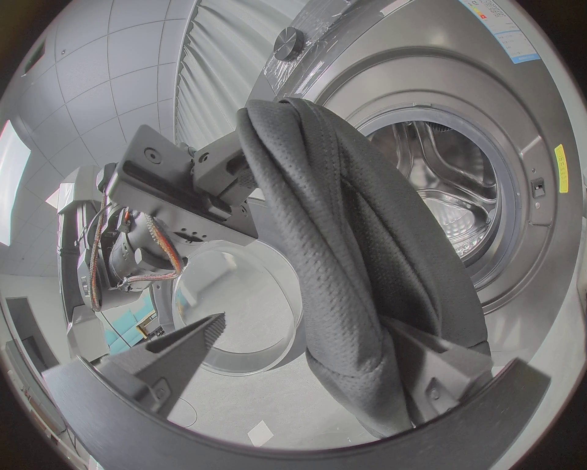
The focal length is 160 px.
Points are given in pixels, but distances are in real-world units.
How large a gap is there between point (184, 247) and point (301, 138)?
9.8 centimetres

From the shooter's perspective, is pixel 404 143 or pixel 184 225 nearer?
pixel 184 225

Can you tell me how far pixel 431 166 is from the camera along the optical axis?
32.5 centimetres

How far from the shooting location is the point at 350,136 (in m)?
0.06

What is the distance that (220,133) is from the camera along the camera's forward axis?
4.123 feet

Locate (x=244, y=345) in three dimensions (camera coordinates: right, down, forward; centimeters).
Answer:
(-12.4, 27.3, 33.6)

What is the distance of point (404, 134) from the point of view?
0.34 m

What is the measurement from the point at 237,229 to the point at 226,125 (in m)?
1.50

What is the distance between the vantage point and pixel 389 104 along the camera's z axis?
0.481ft

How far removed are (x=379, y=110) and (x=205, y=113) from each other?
1846 millimetres

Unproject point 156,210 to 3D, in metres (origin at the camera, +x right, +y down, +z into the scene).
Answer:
(-0.066, -0.012, 0.061)

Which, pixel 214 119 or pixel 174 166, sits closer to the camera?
pixel 174 166

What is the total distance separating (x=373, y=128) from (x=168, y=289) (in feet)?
1.59

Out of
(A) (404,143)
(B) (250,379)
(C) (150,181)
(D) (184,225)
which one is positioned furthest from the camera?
(B) (250,379)

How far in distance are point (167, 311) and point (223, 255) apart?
20.9 cm

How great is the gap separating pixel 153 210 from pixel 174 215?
11 millimetres

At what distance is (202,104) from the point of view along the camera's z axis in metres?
1.21

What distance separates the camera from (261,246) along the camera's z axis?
32.3cm

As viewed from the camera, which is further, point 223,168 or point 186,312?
point 186,312

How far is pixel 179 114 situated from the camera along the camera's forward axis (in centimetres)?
172.5

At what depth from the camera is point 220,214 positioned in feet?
0.29

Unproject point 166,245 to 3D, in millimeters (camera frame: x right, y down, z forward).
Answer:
(-61, 5, 64)

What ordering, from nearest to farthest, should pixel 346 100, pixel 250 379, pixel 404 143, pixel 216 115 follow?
pixel 346 100
pixel 404 143
pixel 250 379
pixel 216 115
